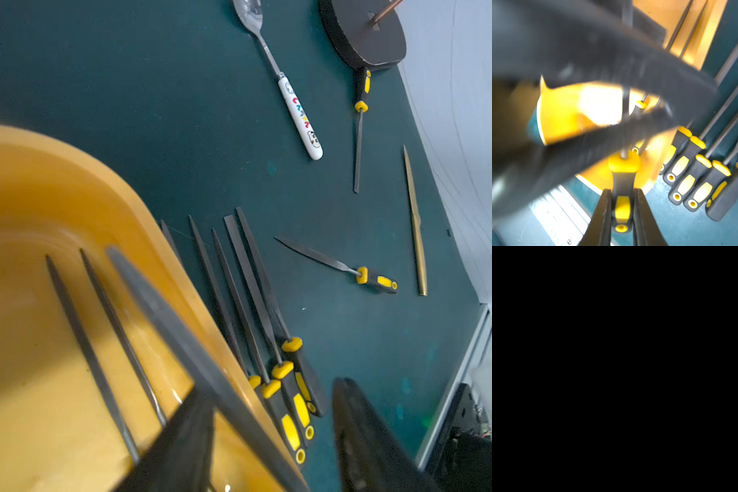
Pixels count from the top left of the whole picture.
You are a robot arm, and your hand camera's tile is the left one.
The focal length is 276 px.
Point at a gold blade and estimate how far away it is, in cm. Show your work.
Position in the image: (416, 226)
Edge pixels: (407, 151), (424, 295)
Size in pixels = √((424 - 407)² + (295 - 151)²) = 145 px
Real size ≈ 20.7 cm
Distance from the camera = focal length · real size / size in pixels = 276 · 20.7 / 145 = 39.4 cm
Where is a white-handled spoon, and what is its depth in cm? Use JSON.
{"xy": [296, 107], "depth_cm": 27.1}
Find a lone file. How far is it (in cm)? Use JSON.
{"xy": [335, 263], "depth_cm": 27.6}
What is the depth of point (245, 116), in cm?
24.2
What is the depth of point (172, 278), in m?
0.114
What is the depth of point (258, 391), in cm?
19.6
